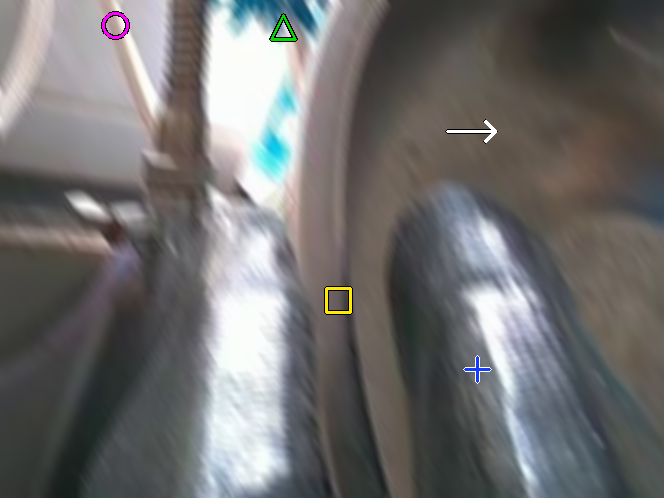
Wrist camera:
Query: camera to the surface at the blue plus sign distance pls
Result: 6.9 cm
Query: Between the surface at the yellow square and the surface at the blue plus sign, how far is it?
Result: 2.2 cm
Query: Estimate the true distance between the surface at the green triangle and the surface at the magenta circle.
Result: 10.5 cm
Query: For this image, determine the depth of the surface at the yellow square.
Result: 8.9 cm
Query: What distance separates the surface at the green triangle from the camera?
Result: 33.2 cm
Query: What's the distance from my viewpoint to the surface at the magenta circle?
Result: 39.6 cm
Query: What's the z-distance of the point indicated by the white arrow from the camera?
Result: 17.6 cm
